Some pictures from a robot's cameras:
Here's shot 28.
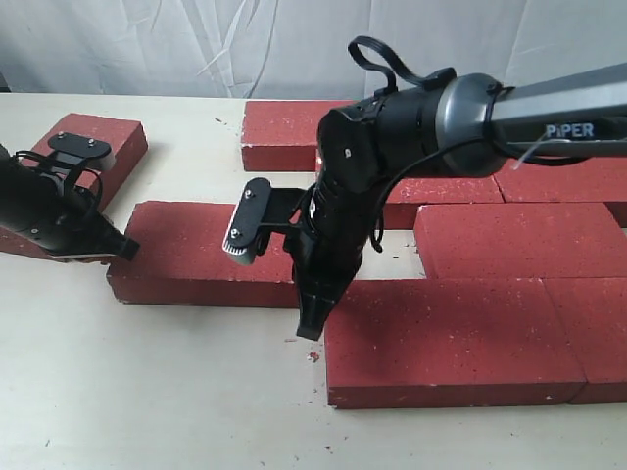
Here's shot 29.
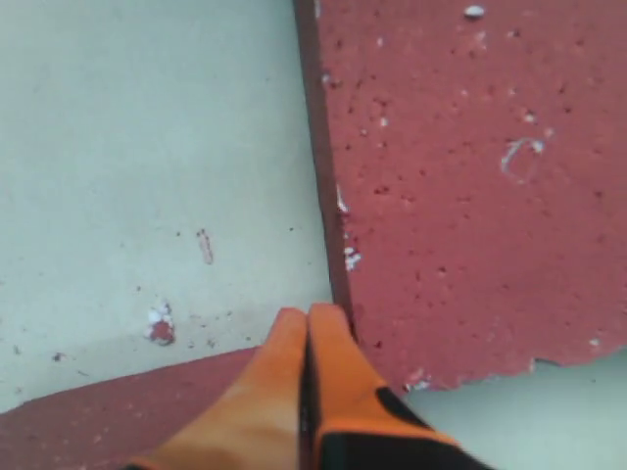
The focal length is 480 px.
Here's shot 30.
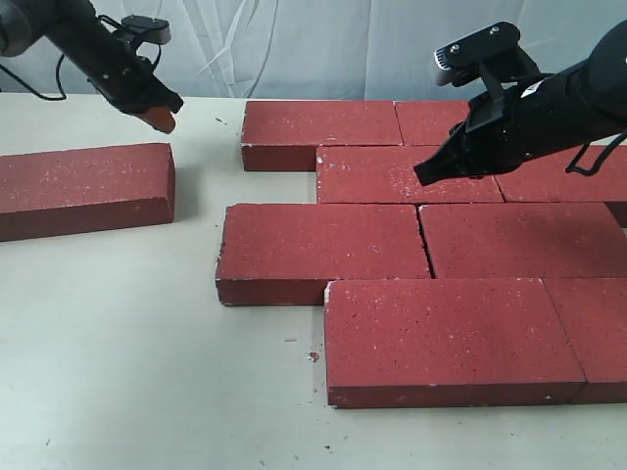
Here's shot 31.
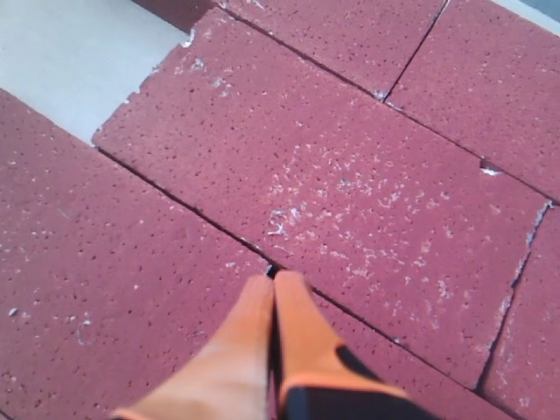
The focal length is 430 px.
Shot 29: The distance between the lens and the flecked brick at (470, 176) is 11.5 centimetres.
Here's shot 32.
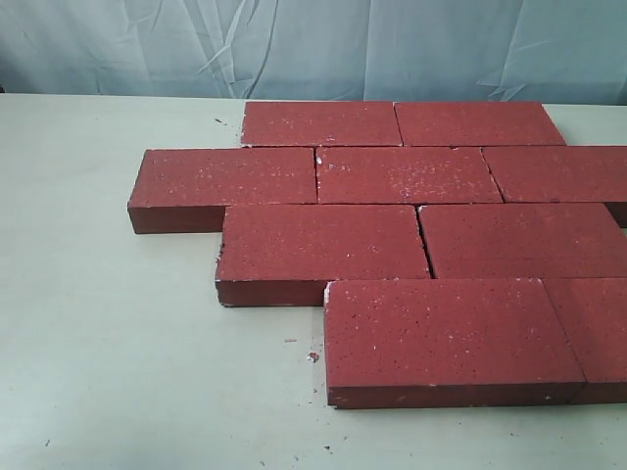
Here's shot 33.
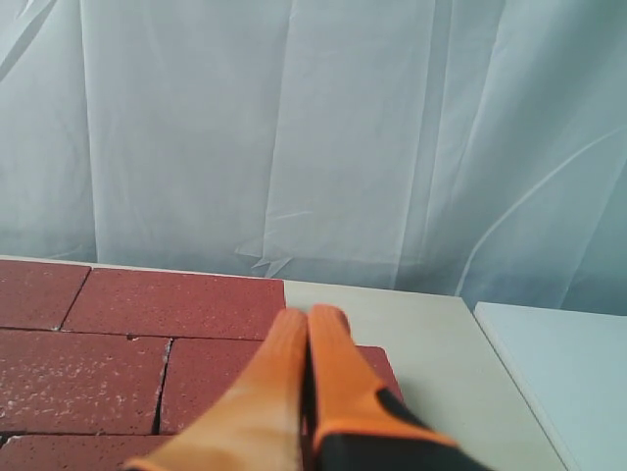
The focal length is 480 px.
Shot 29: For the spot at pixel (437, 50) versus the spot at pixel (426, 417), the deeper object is the spot at pixel (426, 417).
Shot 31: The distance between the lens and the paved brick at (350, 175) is 24.6 centimetres.
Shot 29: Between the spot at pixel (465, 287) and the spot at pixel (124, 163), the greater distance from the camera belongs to the spot at pixel (124, 163).
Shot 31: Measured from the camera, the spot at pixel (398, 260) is 23.1 centimetres away.
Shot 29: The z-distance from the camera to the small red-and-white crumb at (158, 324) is 16.4 centimetres.
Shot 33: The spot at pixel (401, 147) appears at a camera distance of 69.5 centimetres.
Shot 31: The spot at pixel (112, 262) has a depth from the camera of 21.7 centimetres.
